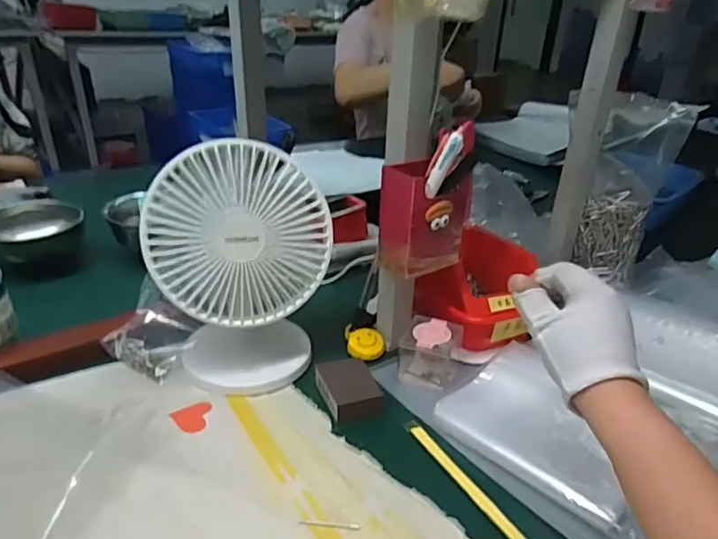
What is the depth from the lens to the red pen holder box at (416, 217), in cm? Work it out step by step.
Opposite edges: (425, 160), (425, 274)
True span across the line of sight ≈ 11.1 cm
Apparent span = 274 − 160 = 114 px
Focal length ≈ 580 px
Depth = focal length × true span / apparent span = 580 × 11.1 / 114 = 56.5 cm
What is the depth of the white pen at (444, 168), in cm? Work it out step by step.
Opposite edges: (459, 131), (428, 198)
True span across the line of sight ≈ 6.6 cm
Apparent span = √((459 − 428)² + (198 − 131)²) = 74 px
Depth = focal length × true span / apparent span = 580 × 6.6 / 74 = 51.7 cm
